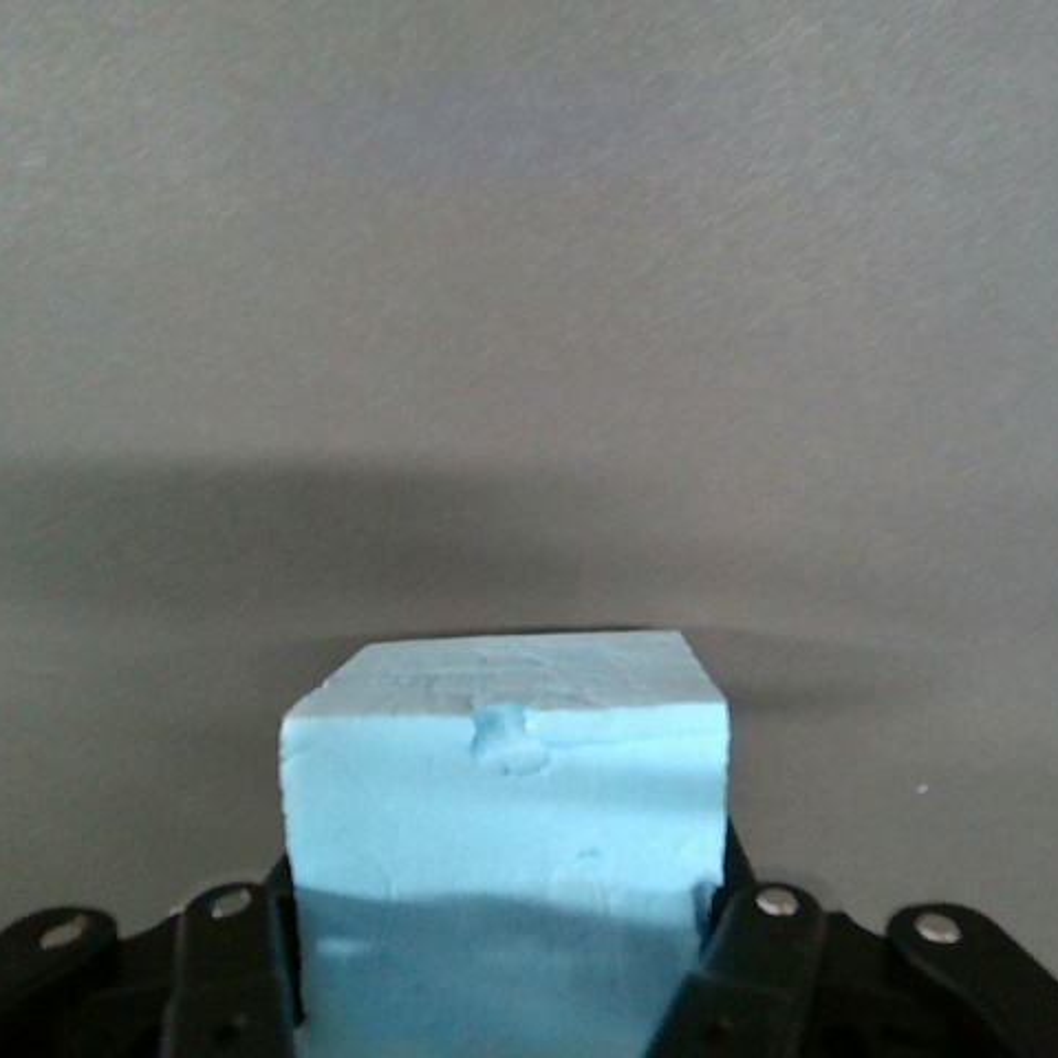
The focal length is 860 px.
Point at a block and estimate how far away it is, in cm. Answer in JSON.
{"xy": [505, 799], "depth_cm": 11.3}
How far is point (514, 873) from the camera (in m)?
0.115
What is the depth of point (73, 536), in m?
0.181
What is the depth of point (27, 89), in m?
0.160
